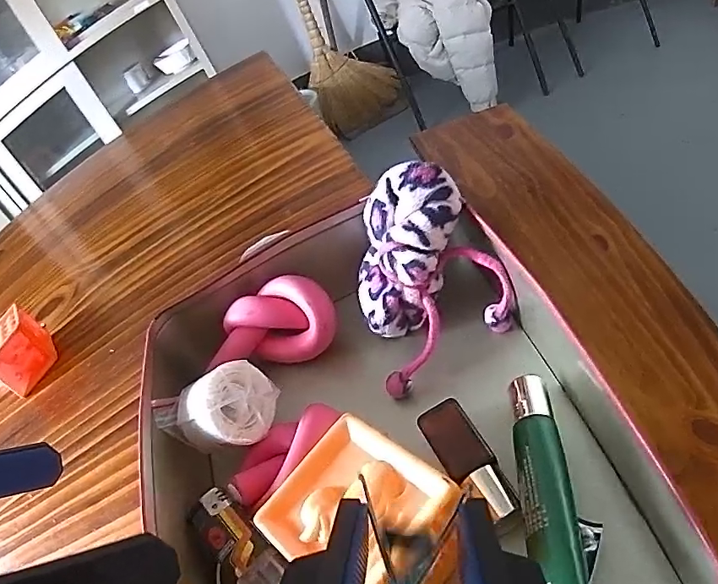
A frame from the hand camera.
Looking through the camera, the striped lighter at (229, 536) is about 19.0 cm away.
The distance from the camera to the teal binder clip at (406, 565) is 14.3 cm.
The pink-rimmed grey tray at (672, 506) has a depth from the camera of 12.3 cm.
The green tube at (546, 481) appears at a camera distance of 16.7 cm.
